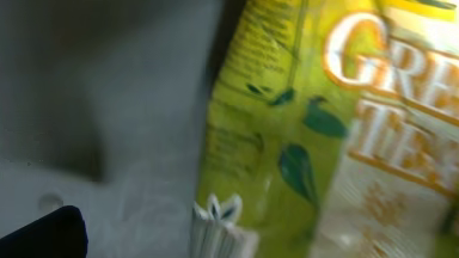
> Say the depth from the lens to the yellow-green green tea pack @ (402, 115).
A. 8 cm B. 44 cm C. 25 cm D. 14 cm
A
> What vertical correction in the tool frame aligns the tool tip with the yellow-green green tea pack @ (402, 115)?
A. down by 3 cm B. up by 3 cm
B
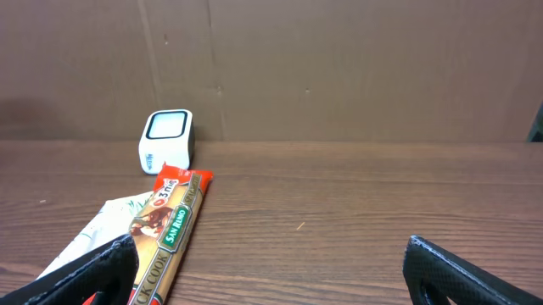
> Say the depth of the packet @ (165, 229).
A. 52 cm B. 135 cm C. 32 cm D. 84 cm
C
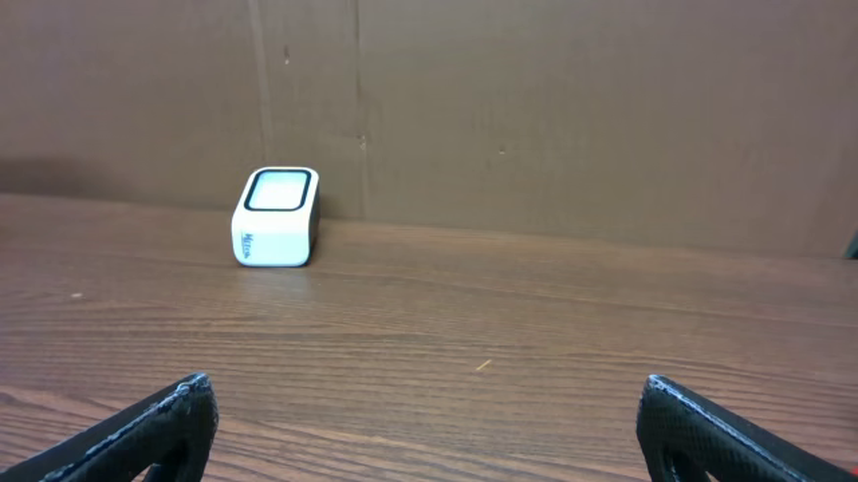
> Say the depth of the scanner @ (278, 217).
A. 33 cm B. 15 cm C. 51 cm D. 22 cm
C
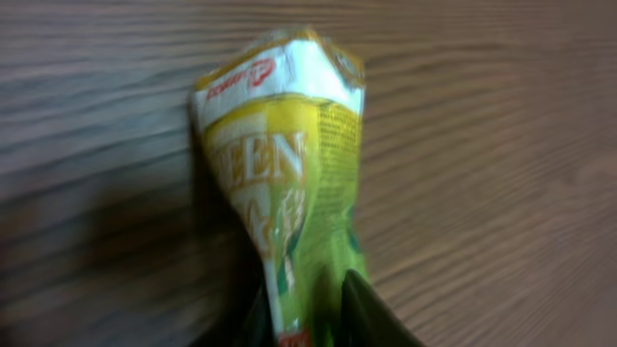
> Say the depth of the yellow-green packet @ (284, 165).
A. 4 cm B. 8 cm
B
